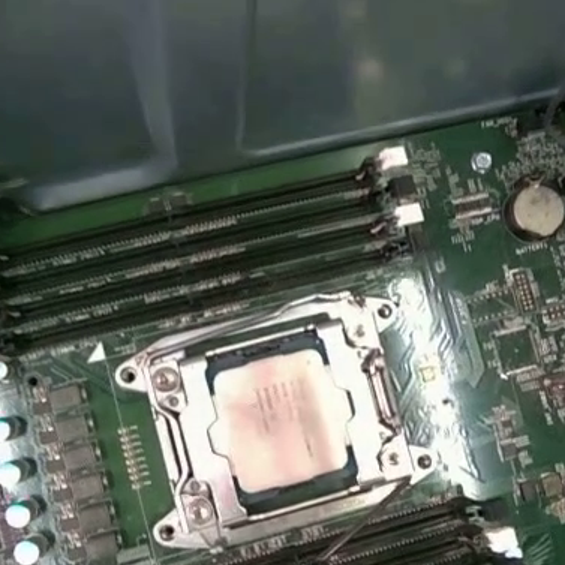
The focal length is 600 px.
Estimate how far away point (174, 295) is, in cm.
20.9
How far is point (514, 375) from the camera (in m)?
0.220
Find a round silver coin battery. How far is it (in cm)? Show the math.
Position in the image: (534, 209)
Edge pixels: (508, 225), (562, 199)
Span in pixels = √((562 - 508)² + (225 - 199)²) = 60 px
Real span ≈ 2.3 cm
Distance = focal length × real span / span in pixels = 600 × 2.3 / 60 = 23.0 cm
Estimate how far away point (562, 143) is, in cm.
22.8
